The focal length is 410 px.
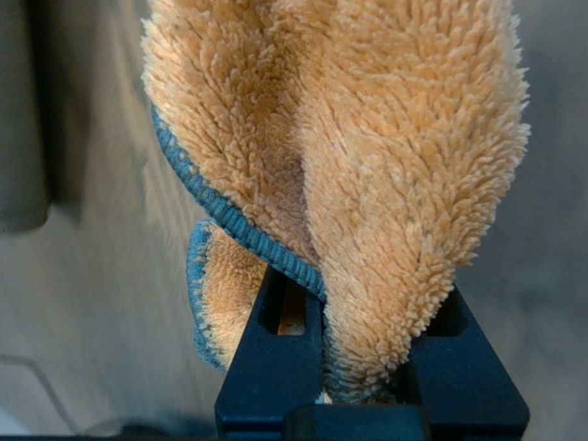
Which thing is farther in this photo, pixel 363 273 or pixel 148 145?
pixel 148 145

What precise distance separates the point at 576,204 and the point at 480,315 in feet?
0.274

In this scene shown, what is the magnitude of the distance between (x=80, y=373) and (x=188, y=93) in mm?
733

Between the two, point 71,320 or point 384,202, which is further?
point 71,320

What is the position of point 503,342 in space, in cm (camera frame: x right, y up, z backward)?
(11.9, -7.0, -22.7)

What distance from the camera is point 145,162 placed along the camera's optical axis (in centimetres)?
32.3

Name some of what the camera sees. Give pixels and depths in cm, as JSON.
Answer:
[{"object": "fluffy cloth", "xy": [390, 150], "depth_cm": 6.5}]

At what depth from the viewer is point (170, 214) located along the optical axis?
1.108ft

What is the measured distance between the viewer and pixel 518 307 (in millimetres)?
212

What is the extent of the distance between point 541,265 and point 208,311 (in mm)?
167

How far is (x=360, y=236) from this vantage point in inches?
2.80

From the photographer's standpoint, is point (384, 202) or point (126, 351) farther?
point (126, 351)

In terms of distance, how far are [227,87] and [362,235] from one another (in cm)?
3.4

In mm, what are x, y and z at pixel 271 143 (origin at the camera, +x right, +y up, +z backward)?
(-4, 14, -76)

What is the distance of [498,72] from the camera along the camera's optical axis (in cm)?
6.0

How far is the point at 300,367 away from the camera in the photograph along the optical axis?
0.074 metres

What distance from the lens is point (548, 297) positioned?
0.200 metres

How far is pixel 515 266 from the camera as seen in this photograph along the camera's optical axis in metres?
0.201
